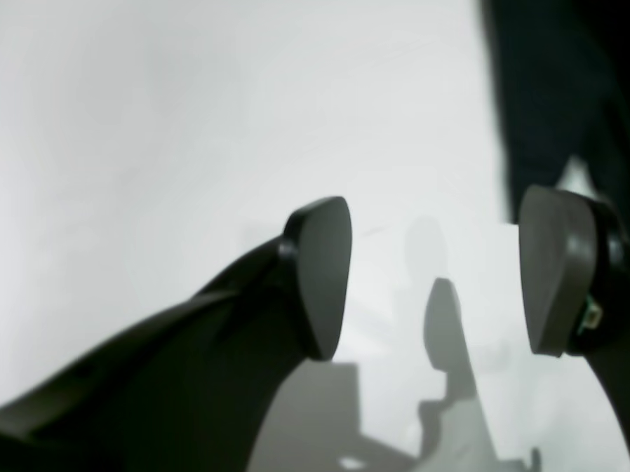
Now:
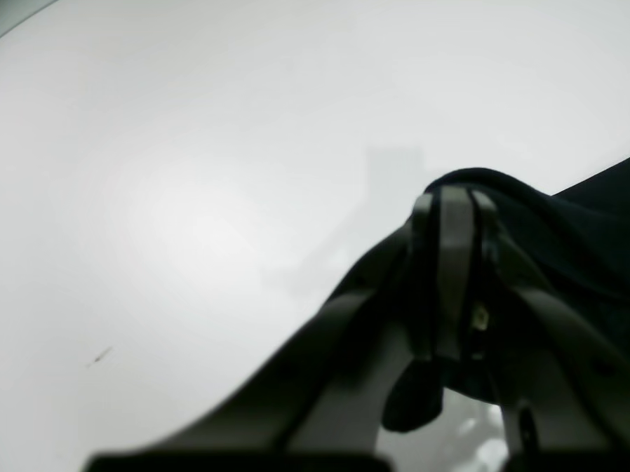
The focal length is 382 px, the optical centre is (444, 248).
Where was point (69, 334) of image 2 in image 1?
out of view
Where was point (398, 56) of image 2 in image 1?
out of view
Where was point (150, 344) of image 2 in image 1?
out of view
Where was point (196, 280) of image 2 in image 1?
out of view
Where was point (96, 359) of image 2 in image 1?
out of view
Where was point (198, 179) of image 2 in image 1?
out of view
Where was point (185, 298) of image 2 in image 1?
out of view
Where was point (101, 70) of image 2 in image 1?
out of view
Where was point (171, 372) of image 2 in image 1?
out of view
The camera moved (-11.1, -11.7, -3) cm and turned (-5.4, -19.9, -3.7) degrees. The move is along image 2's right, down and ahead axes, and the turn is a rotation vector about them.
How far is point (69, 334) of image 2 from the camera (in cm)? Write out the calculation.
Match in image 1: out of view, so can't triangulate
Depth by eye ≈ 25.9 cm
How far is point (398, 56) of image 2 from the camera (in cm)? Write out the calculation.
Match in image 1: out of view, so can't triangulate
Depth by eye ≈ 28.7 cm
